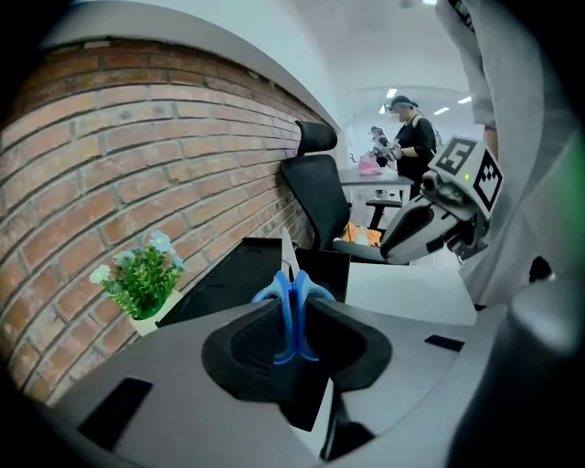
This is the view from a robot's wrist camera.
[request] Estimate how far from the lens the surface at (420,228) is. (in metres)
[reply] 0.138 metres
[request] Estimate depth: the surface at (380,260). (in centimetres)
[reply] 44.3 centimetres
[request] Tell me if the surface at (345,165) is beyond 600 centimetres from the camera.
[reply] no
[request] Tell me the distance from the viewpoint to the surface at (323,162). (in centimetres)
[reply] 84.9 centimetres
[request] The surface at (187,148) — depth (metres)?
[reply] 0.283 metres
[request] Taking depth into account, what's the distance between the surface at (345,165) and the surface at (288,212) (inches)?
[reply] 85.3 inches
